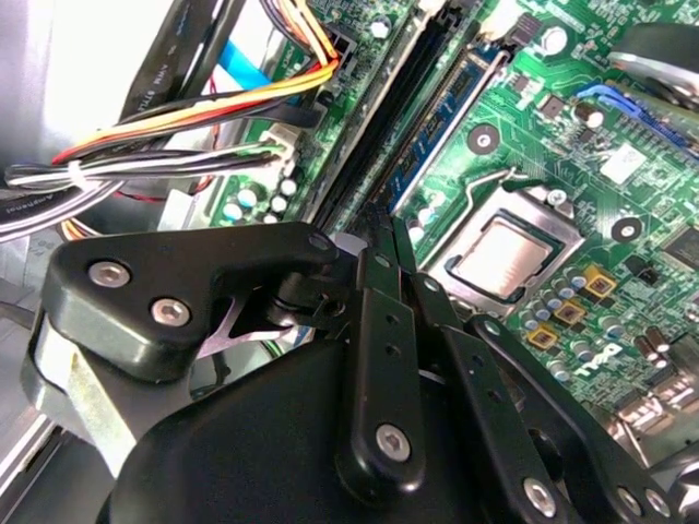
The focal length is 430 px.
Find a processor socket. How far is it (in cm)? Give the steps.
Position in the image: (510, 246)
Endpoints: (459, 298), (546, 206)
Apparent span = √((546 − 459)² + (298 − 206)²) = 127 px
Physical span ≈ 5.5 cm
Distance = focal length × physical span ÷ apparent span = 430 × 5.5 ÷ 127 = 18.6 cm
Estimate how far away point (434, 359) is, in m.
0.10
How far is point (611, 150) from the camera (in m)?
0.16
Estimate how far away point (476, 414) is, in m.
0.08
